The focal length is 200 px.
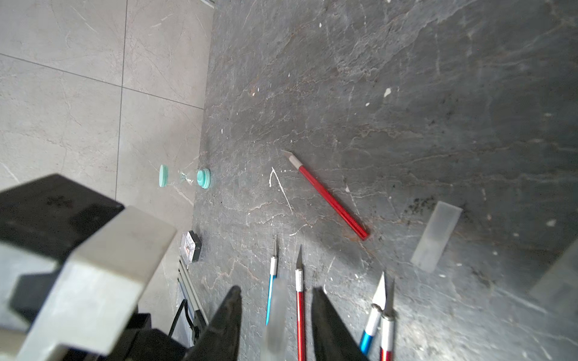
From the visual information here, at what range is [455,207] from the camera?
12.1cm

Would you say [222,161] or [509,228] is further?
[222,161]

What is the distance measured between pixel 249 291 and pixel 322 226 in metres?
0.174

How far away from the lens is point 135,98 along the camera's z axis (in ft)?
1.659

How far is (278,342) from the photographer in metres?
0.244

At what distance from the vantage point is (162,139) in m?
0.554

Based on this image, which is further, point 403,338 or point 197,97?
point 197,97

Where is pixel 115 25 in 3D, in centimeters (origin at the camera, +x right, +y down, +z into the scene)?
(-37.1, -33.1, 46.1)

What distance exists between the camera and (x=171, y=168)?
0.580 m

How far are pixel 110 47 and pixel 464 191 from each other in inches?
26.30

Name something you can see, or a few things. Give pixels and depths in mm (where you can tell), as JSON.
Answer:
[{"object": "stray red knife", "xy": [328, 195], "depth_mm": 190}, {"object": "bent white wire", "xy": [279, 187]}]

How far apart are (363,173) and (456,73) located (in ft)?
0.266

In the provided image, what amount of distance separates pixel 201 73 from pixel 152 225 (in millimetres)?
613

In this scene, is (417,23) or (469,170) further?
(417,23)

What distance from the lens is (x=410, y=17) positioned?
146mm

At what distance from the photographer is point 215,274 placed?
1.336 ft

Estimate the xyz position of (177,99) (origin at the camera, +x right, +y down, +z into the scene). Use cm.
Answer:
(-27.7, -20.9, 55.9)

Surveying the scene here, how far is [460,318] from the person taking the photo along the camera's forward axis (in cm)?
11.7
